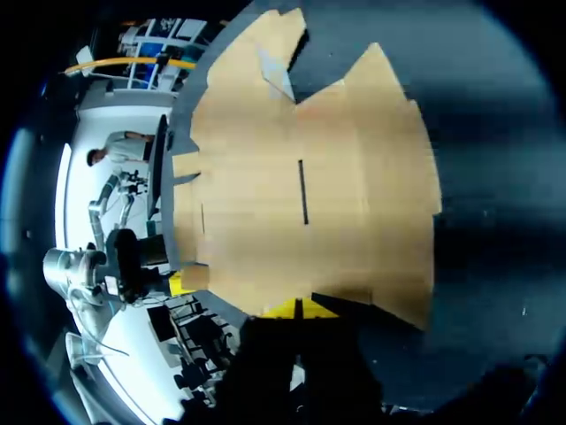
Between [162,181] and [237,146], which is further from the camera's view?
[162,181]

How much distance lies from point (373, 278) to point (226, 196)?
6.55 inches

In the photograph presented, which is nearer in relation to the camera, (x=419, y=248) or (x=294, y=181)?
(x=419, y=248)

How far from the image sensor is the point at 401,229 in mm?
82

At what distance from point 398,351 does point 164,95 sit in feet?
12.808

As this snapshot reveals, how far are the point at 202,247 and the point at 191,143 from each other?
0.204 meters

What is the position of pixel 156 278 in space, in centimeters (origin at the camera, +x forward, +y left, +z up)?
(20.7, 20.5, -7.5)

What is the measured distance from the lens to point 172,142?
0.443 metres

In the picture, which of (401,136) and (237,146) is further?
(237,146)

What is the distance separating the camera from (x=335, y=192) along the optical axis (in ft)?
0.343

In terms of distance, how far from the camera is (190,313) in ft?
5.994

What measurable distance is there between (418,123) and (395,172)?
3.1 cm

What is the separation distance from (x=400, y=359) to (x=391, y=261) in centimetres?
6.9

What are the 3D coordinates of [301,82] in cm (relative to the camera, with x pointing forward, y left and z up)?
(11.3, -0.4, 11.3)

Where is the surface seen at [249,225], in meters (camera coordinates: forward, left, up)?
(0.165, 0.042, 0.002)

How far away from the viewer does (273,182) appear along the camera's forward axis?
5.49 inches

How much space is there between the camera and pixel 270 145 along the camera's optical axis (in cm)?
13.9

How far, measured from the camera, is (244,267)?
0.588 feet

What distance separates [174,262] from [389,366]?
1.867 feet

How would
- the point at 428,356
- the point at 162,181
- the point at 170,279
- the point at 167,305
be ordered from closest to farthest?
the point at 428,356
the point at 170,279
the point at 162,181
the point at 167,305

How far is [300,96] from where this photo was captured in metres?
0.115

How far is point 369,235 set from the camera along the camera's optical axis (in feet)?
0.303

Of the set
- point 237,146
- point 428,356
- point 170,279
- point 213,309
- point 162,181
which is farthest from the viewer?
point 162,181
